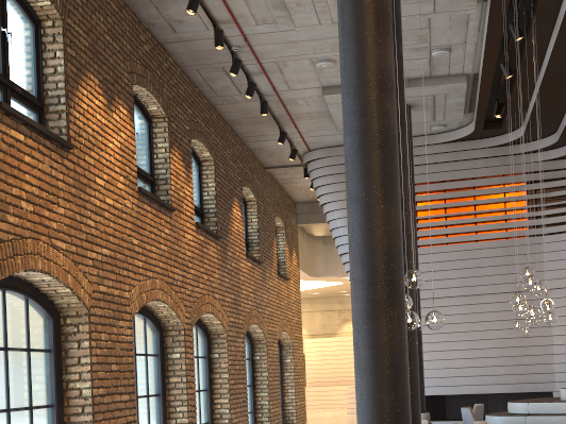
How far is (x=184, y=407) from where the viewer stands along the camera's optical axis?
1326 cm

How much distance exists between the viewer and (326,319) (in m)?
40.2

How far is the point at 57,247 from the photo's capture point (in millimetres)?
9144

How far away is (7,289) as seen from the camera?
868 centimetres

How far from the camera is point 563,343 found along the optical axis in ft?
58.3

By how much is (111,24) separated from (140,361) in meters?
4.31

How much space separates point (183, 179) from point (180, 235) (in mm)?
911

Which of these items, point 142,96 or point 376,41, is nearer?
point 376,41

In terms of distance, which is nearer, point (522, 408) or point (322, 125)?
point (522, 408)

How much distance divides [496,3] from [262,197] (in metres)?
9.48

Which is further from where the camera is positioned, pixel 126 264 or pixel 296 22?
pixel 296 22

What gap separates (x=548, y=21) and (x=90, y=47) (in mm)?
6040

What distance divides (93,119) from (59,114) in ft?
2.58

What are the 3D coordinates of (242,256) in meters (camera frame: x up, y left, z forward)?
(-0.86, 0.79, 18.06)

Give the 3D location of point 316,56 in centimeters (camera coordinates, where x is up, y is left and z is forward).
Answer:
(226, -50, 1436)

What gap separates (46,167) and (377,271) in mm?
4021

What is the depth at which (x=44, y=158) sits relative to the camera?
9031mm

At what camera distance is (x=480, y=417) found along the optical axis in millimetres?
16673

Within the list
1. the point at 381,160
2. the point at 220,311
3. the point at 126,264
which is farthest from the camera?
the point at 220,311

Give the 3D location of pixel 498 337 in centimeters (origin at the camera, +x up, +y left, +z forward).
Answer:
(-247, -426, 1835)

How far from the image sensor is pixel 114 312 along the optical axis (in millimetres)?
10536

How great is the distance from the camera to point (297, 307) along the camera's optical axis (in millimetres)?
24976

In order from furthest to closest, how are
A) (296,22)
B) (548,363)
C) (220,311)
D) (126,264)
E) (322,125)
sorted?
(548,363), (322,125), (220,311), (296,22), (126,264)
